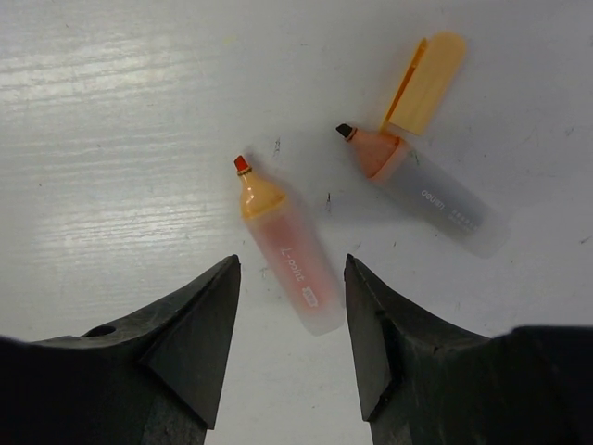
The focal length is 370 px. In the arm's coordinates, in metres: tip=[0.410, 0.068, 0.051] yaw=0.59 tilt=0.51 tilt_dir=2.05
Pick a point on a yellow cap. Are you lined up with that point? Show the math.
Yellow cap: pixel (437, 59)
Spot straight below the gripper: (290, 232)
Error right in the picture ~ 0.060 m
Error up in the picture ~ 0.078 m
Picture right, in the arm's axes = (cos(yaw), sin(yaw)) = (cos(0.59), sin(0.59)) = (0.831, 0.556)
Picture up, in the arm's axes = (-sin(yaw), cos(yaw)) = (-0.556, 0.831)
Move = error right * picture right + error up * picture up = 0.060 * (0.831, 0.556) + 0.078 * (-0.556, 0.831) = (0.006, 0.098) m
Target = tip + move = (0.410, 0.068) + (0.006, 0.098) = (0.416, 0.166) m
Distance to move = sqrt(0.006**2 + 0.098**2) = 0.098 m
Lined up (within 0.02 m)? 0.098 >= 0.02, so no
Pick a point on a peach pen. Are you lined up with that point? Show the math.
Peach pen: pixel (293, 254)
Spot straight below the gripper: (290, 232)
Error right in the picture ~ 0.002 m
Error up in the picture ~ -0.013 m
Picture right, in the arm's axes = (cos(yaw), sin(yaw)) = (cos(0.59), sin(0.59)) = (0.831, 0.556)
Picture up, in the arm's axes = (-sin(yaw), cos(yaw)) = (-0.556, 0.831)
Move = error right * picture right + error up * picture up = 0.002 * (0.831, 0.556) + (-0.013) * (-0.556, 0.831) = (0.009, -0.010) m
Target = tip + move = (0.410, 0.068) + (0.009, -0.010) = (0.419, 0.058) m
Distance to move = sqrt(0.009**2 + (-0.010)**2) = 0.013 m
Lined up (within 0.02 m)? 0.013 < 0.02, so yes
